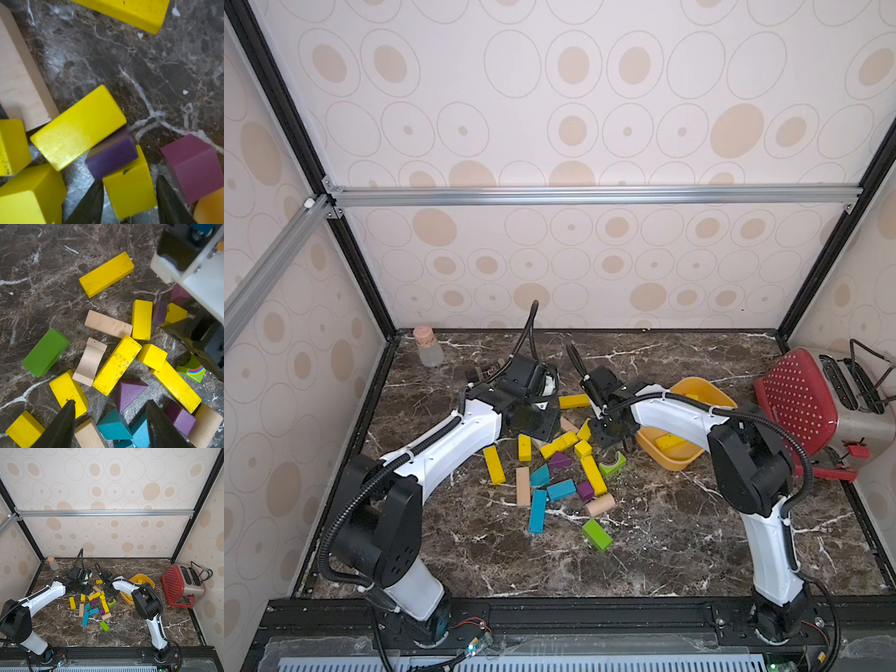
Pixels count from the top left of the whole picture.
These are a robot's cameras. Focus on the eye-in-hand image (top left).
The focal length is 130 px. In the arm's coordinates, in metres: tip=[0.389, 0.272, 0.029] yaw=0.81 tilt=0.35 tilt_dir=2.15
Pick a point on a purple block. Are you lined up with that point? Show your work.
Purple block: at (112, 156)
Spot straight below the gripper: (130, 182)
Error right in the image: about -0.012 m
Error up in the image: about 0.027 m
Image right, in the arm's axes = (cos(yaw), sin(yaw)) = (cos(0.81), sin(0.81)) = (0.689, 0.724)
Image up, in the arm's axes = (-sin(yaw), cos(yaw)) = (-0.724, 0.689)
Move = error right * image right + error up * image up = -0.012 * (0.689, 0.724) + 0.027 * (-0.724, 0.689) = (-0.028, 0.010) m
New position = tip + move = (0.389, 0.272) + (-0.028, 0.010) = (0.361, 0.282) m
Length of the move = sqrt((-0.028)^2 + 0.010^2) = 0.030 m
Lined up (within 0.02 m)? 0.030 >= 0.02, so no
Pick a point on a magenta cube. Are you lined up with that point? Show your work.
Magenta cube: at (193, 164)
Spot straight below the gripper: (130, 182)
Error right in the image: about 0.040 m
Error up in the image: about 0.019 m
Image right, in the arm's axes = (cos(yaw), sin(yaw)) = (cos(0.81), sin(0.81)) = (0.689, 0.724)
Image up, in the arm's axes = (-sin(yaw), cos(yaw)) = (-0.724, 0.689)
Move = error right * image right + error up * image up = 0.040 * (0.689, 0.724) + 0.019 * (-0.724, 0.689) = (0.014, 0.042) m
New position = tip + move = (0.389, 0.272) + (0.014, 0.042) = (0.403, 0.314) m
Length of the move = sqrt(0.014^2 + 0.042^2) = 0.044 m
Lined up (within 0.02 m)? 0.044 >= 0.02, so no
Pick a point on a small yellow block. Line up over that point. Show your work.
Small yellow block: at (129, 193)
Spot straight below the gripper: (130, 182)
Error right in the image: about -0.001 m
Error up in the image: about 0.004 m
Image right, in the arm's axes = (cos(yaw), sin(yaw)) = (cos(0.81), sin(0.81)) = (0.689, 0.724)
Image up, in the arm's axes = (-sin(yaw), cos(yaw)) = (-0.724, 0.689)
Move = error right * image right + error up * image up = -0.001 * (0.689, 0.724) + 0.004 * (-0.724, 0.689) = (-0.004, 0.002) m
New position = tip + move = (0.389, 0.272) + (-0.004, 0.002) = (0.385, 0.274) m
Length of the move = sqrt((-0.004)^2 + 0.002^2) = 0.004 m
Lined up already (within 0.02 m)? 0.004 < 0.02, so yes
